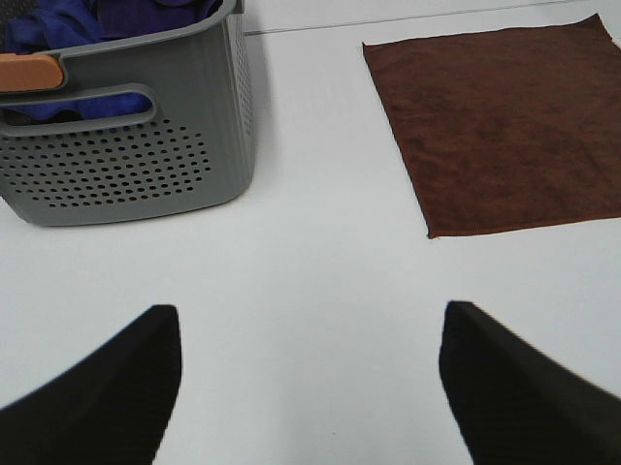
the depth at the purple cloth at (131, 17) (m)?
0.497 m
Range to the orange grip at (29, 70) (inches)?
12.3 in
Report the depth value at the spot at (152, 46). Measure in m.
0.324 m
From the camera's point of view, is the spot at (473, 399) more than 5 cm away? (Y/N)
Y
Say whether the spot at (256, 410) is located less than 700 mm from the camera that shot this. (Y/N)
Y
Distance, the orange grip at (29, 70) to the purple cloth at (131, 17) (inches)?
8.4 in
